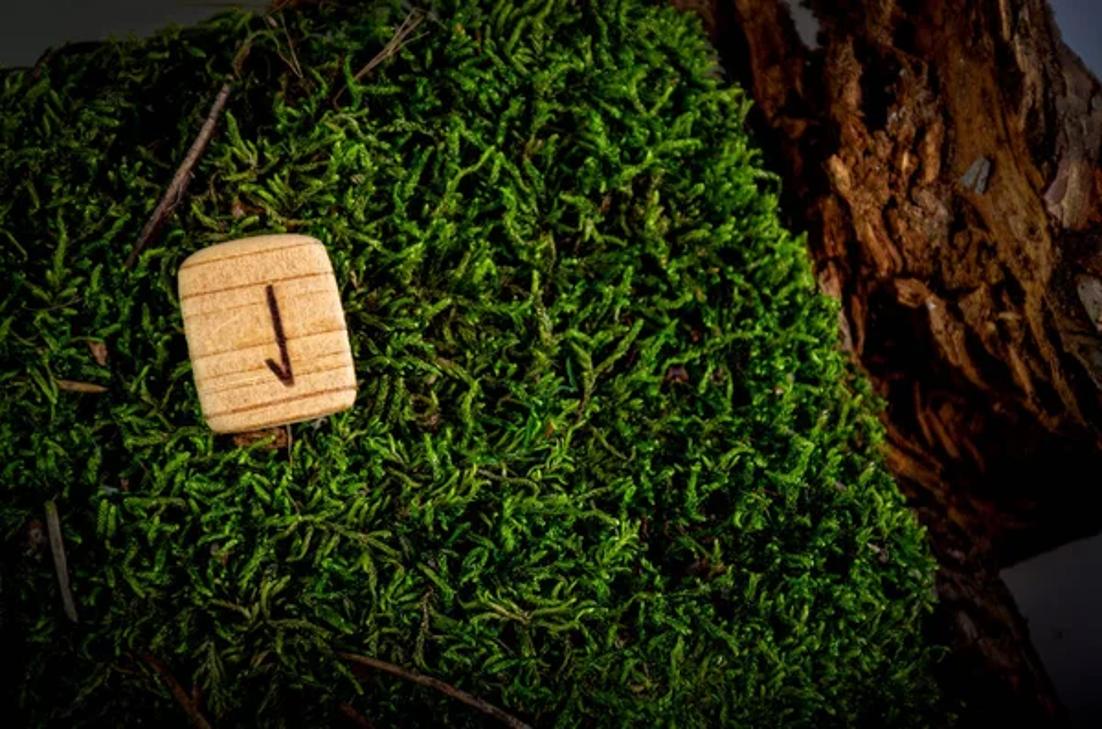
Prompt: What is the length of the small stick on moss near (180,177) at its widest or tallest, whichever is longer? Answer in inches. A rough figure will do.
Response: 1

